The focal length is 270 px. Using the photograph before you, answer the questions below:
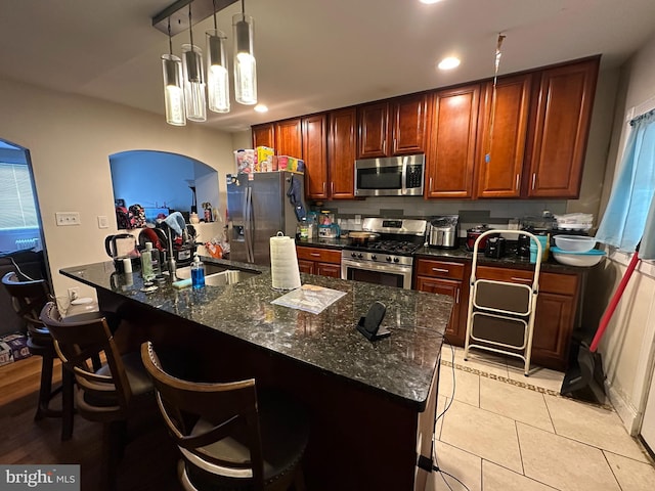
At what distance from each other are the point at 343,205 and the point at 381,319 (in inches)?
109

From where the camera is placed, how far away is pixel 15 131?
240 centimetres

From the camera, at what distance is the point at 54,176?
8.66ft

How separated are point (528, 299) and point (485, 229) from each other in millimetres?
720

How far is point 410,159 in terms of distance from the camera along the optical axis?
2826mm

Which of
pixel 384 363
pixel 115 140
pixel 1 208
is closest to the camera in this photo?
pixel 384 363

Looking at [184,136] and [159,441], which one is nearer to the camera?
[159,441]

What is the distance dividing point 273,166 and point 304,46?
1.58 meters

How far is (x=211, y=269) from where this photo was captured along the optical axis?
2.23m

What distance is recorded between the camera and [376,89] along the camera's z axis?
8.68 ft

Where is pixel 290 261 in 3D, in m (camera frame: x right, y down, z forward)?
(-0.21, 0.09, 1.51)

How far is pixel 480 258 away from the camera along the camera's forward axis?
234cm

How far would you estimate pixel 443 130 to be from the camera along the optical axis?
2.64m

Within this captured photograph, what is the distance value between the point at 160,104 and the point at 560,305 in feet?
14.1

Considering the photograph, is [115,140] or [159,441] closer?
[159,441]

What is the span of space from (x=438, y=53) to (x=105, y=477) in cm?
316

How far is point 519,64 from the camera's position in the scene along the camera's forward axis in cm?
216

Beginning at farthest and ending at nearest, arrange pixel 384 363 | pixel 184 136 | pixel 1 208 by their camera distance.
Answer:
pixel 1 208
pixel 184 136
pixel 384 363

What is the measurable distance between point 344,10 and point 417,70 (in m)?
0.97

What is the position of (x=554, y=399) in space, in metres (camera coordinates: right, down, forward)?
(1.62, 1.10, 1.95)

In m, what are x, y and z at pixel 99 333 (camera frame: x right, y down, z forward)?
(-0.82, 0.32, 0.98)

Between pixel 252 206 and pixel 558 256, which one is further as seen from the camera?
pixel 252 206

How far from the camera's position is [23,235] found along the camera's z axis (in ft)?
15.4
